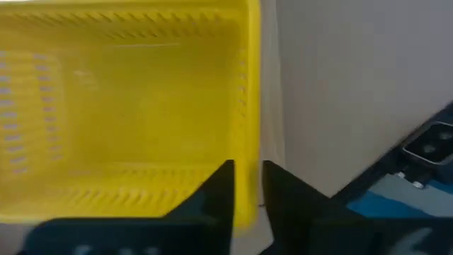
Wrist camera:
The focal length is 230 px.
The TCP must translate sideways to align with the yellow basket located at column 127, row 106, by 9.4cm to the left.
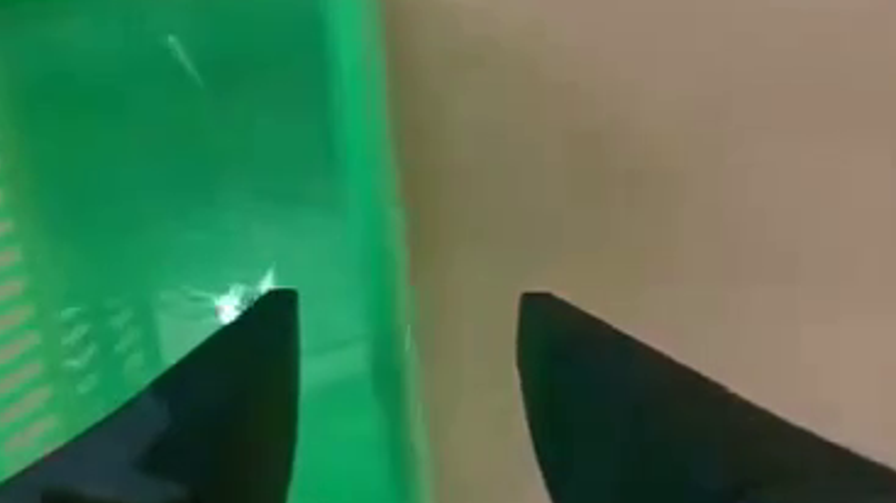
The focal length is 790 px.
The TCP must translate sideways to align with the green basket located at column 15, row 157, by 9.0cm to the left.
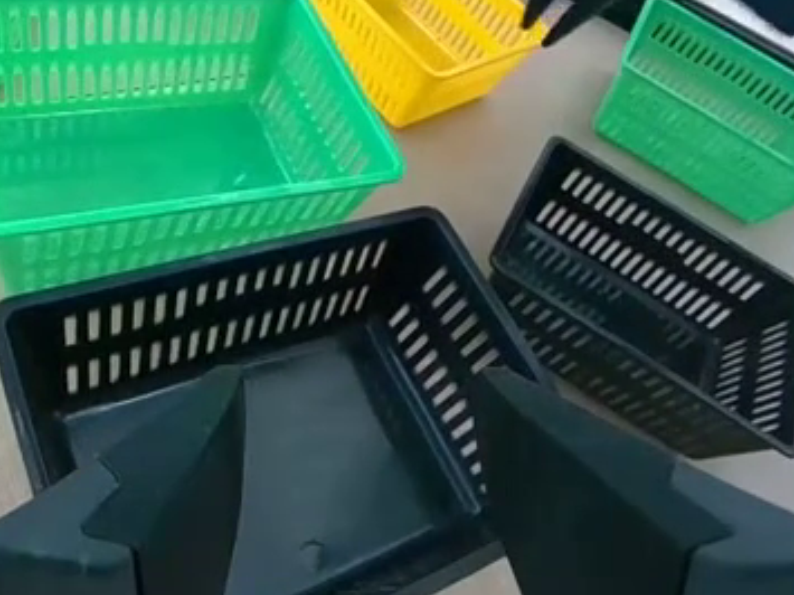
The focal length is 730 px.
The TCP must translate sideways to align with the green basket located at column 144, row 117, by 8.0cm to the left.
